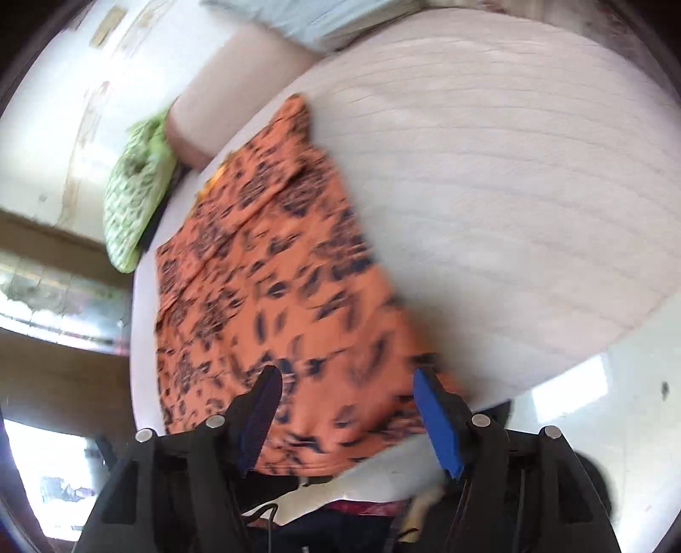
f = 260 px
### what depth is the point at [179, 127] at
520 mm

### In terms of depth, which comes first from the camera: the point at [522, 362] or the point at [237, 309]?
the point at [522, 362]

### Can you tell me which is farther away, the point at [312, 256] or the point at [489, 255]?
the point at [312, 256]

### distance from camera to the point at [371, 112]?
237 mm

